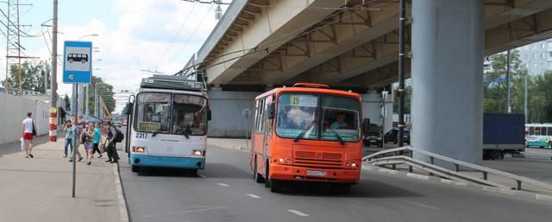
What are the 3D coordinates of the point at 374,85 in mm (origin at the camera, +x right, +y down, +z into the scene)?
(9458, -2478, 62781)

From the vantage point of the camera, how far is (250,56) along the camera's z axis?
39906 millimetres

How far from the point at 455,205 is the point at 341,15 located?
16595 mm

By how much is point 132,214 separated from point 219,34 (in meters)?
30.8

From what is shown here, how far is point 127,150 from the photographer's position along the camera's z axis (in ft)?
70.2

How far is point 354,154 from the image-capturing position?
50.2ft

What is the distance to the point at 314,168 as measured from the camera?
49.7 feet

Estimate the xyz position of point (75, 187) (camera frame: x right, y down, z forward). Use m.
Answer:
(-4.33, 1.66, 14.14)

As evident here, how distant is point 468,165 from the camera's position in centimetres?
1883

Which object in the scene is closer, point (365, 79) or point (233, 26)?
point (233, 26)

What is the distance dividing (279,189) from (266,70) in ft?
122

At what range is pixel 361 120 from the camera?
15.8m

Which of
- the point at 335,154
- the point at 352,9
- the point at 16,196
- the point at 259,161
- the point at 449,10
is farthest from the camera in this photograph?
the point at 352,9

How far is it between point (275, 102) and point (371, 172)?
9.90 metres

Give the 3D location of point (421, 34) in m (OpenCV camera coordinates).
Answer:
(5.09, -2.69, 22.94)

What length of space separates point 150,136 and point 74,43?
277 inches

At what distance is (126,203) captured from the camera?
1266 centimetres

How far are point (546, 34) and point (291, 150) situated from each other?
21.2 metres

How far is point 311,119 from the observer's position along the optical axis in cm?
1544

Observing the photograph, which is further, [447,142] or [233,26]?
[233,26]

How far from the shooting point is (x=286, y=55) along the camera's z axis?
41688 mm

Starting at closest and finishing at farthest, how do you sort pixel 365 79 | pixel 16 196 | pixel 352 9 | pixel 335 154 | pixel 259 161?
pixel 16 196 → pixel 335 154 → pixel 259 161 → pixel 352 9 → pixel 365 79

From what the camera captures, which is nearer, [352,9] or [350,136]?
[350,136]
